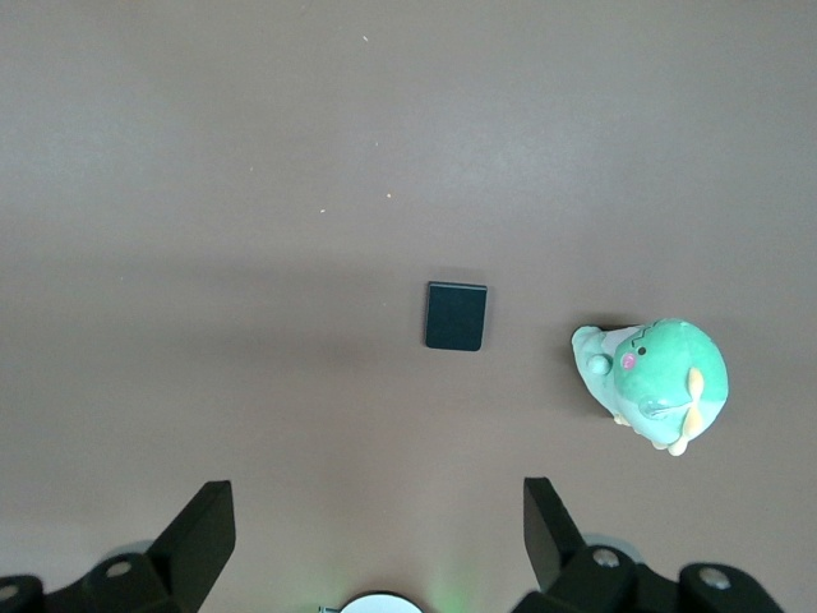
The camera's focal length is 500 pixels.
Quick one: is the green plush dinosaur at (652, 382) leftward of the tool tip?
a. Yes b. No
b
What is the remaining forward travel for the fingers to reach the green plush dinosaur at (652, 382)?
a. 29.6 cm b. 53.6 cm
a
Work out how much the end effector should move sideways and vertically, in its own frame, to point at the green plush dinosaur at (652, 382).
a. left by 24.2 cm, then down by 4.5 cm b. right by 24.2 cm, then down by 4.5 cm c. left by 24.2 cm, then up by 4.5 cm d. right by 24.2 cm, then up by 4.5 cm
b
